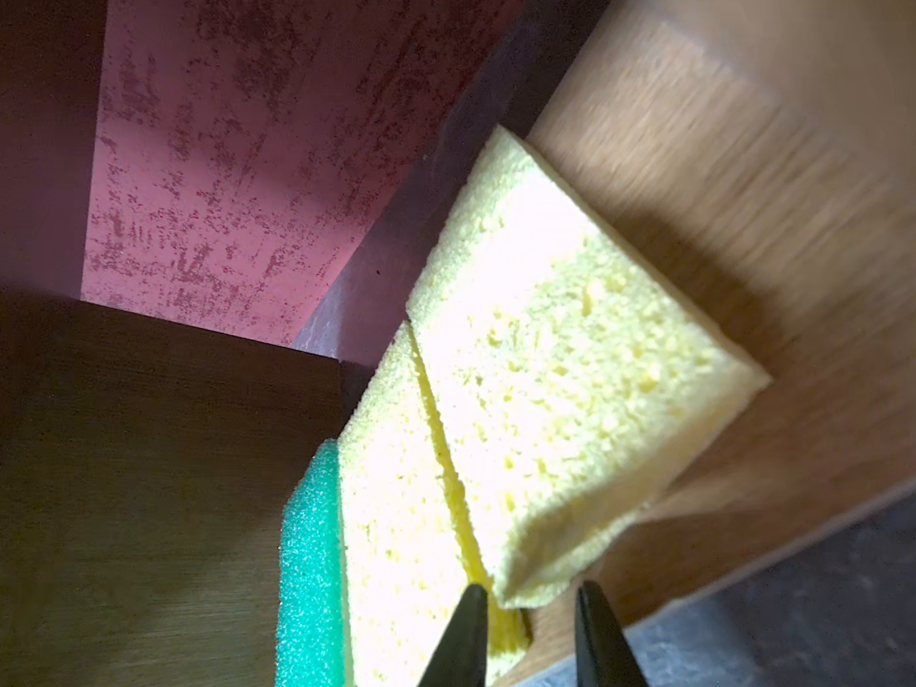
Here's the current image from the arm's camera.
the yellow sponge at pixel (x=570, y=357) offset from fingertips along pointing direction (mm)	29
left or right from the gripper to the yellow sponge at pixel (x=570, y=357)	right
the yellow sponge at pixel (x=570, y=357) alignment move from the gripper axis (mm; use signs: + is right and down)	12, -42
